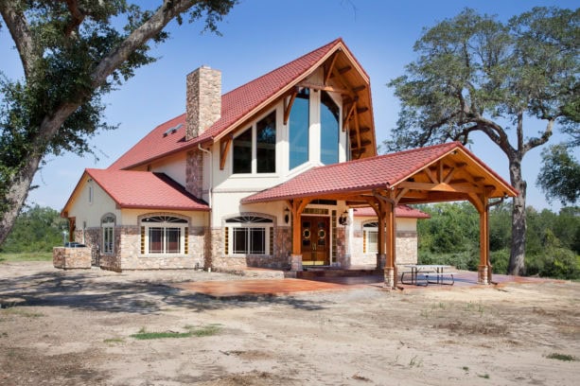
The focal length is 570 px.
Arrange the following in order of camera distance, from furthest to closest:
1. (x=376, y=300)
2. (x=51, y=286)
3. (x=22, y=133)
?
(x=51, y=286)
(x=376, y=300)
(x=22, y=133)

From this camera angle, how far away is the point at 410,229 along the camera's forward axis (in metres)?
28.1

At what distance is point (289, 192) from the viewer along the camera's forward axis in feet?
63.6

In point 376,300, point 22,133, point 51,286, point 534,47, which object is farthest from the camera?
point 534,47

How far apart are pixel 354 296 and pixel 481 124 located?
14.5 meters

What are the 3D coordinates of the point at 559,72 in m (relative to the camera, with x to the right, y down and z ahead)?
(11.37, -5.09, 24.08)

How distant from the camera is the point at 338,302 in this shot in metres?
13.3

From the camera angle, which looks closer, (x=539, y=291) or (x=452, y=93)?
(x=539, y=291)

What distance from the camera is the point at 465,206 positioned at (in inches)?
2276

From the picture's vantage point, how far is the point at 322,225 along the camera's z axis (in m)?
22.6

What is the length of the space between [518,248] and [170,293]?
1659 cm

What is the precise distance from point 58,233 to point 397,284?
123 ft

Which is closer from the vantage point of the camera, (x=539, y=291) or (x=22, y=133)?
(x=22, y=133)

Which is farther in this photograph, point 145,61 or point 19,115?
point 145,61

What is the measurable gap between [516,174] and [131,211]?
16301 mm

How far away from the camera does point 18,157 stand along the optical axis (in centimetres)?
1103

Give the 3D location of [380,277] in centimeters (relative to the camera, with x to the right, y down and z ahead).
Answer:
(311, 290, 1953)

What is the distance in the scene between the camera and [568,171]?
27.7 metres

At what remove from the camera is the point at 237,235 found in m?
21.5

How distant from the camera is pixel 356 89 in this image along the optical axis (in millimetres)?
22891

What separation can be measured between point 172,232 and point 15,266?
8.48 metres

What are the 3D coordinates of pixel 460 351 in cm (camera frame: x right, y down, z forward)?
(234, 218, 784)

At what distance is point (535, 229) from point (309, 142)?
80.0ft
